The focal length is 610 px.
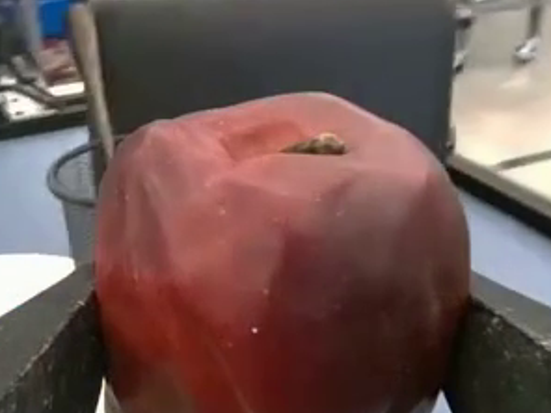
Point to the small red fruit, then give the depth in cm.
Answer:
(282, 307), 7.5 cm

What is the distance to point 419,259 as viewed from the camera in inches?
3.31

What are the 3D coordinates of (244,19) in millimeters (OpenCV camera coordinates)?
(-19, -109, 347)

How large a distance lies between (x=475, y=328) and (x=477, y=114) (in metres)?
3.205

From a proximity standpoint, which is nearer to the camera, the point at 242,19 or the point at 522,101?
the point at 242,19

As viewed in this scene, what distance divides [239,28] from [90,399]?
291 millimetres

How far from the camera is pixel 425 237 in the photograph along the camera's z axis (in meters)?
0.085

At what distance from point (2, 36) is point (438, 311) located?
62.5 centimetres

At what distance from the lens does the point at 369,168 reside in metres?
0.085

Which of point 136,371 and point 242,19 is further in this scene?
point 242,19

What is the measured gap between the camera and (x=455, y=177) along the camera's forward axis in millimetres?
510

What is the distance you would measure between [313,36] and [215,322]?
30.4cm

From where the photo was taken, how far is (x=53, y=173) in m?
0.310

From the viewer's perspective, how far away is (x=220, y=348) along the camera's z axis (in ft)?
0.247

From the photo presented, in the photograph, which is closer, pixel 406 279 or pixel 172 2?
pixel 406 279

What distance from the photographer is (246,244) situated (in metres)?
0.076

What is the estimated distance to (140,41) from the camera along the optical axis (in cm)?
34.6

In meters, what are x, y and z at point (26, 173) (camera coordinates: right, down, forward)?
(-0.236, -0.031, 0.547)
